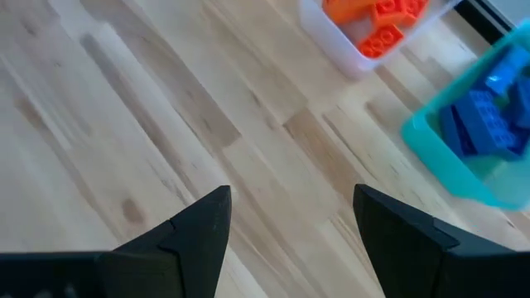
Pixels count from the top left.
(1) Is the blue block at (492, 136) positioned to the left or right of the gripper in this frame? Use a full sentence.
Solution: Measured against the claw, the blue block at (492, 136) lies right.
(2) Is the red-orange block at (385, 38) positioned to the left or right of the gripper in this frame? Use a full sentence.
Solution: Measured against the claw, the red-orange block at (385, 38) lies right.
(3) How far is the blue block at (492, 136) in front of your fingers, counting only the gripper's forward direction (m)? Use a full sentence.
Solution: The blue block at (492, 136) lies ahead of the gripper tips, along the gripper axis, by 0.161 meters.
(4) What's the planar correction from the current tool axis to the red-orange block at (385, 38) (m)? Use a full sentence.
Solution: The in-plane displacement from the gripper axis to the red-orange block at (385, 38) amounts to 0.124 meters right and 0.068 meters up.
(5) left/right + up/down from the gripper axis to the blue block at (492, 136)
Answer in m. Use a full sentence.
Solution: In the tool frame, pointing the fingers straight at the blue block at (492, 136) calls for a shift of 0.213 meters right and 0.027 meters down.
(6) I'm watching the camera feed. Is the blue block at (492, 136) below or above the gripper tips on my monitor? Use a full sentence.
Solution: In the image, the blue block at (492, 136) is above the gripper tips.
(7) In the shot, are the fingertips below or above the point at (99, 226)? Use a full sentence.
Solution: The fingertips appear above the point at (99, 226) in the shot.
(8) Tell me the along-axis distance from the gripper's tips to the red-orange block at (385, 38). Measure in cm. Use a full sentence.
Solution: The axial distance from the jaws to the red-orange block at (385, 38) is 24.4 centimeters.
